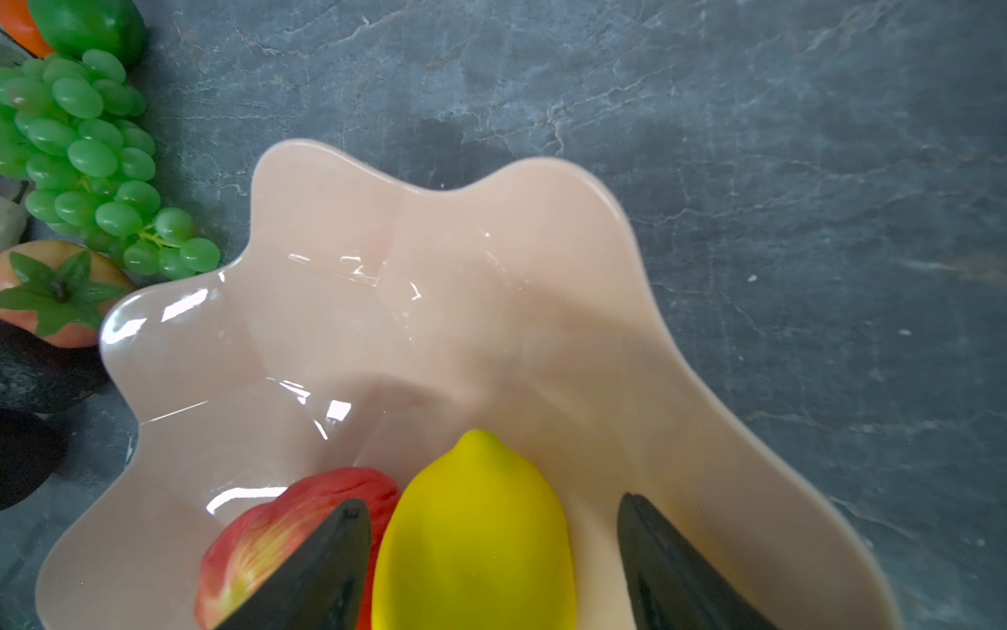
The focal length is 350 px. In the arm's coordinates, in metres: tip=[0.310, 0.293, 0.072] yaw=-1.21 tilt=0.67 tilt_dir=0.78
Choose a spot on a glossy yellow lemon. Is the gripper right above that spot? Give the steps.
Glossy yellow lemon: pixel (473, 556)
Where the gripper would land: (492, 508)
Gap right in the image ≈ -0.004 m
Gap up in the image ≈ -0.009 m
Image right, in the arm's axes = (cos(yaw), sin(yaw)) = (cos(-1.21), sin(-1.21)) = (0.353, -0.936)
Image up, in the arm's axes = (-sin(yaw), cos(yaw)) = (0.936, 0.353)
Move = gap right * image right + gap up * image up = -0.004 * (0.353, -0.936) + (-0.009) * (0.936, 0.353) = (-0.010, 0.001) m
Target = tip + move = (0.310, 0.293) + (-0.010, 0.001) = (0.300, 0.294) m
Distance to move = sqrt((-0.010)^2 + 0.001^2) = 0.010 m
Lined up (within 0.02 m)? 0.010 < 0.02, so yes
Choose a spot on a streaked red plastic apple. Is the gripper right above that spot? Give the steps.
Streaked red plastic apple: pixel (270, 530)
Where the gripper would land: (492, 508)
Gap right in the image ≈ -0.065 m
Gap up in the image ≈ -0.008 m
Image right, in the arm's axes = (cos(yaw), sin(yaw)) = (cos(-1.21), sin(-1.21)) = (0.353, -0.936)
Image up, in the arm's axes = (-sin(yaw), cos(yaw)) = (0.936, 0.353)
Move = gap right * image right + gap up * image up = -0.065 * (0.353, -0.936) + (-0.008) * (0.936, 0.353) = (-0.030, 0.058) m
Target = tip + move = (0.310, 0.293) + (-0.030, 0.058) = (0.280, 0.351) m
Distance to move = sqrt((-0.030)^2 + 0.058^2) = 0.065 m
Lined up (within 0.02 m)? 0.065 >= 0.02, so no
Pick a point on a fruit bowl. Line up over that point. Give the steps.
Fruit bowl: pixel (407, 316)
Where the gripper would land: (492, 508)
Gap right in the image ≈ -0.048 m
Gap up in the image ≈ 0.057 m
Image right, in the arm's axes = (cos(yaw), sin(yaw)) = (cos(-1.21), sin(-1.21)) = (0.353, -0.936)
Image up, in the arm's axes = (-sin(yaw), cos(yaw)) = (0.936, 0.353)
Move = gap right * image right + gap up * image up = -0.048 * (0.353, -0.936) + 0.057 * (0.936, 0.353) = (0.036, 0.065) m
Target = tip + move = (0.310, 0.293) + (0.036, 0.065) = (0.346, 0.358) m
Distance to move = sqrt(0.036^2 + 0.065^2) = 0.074 m
Lined up to begin with (within 0.02 m)? 0.074 >= 0.02, so no
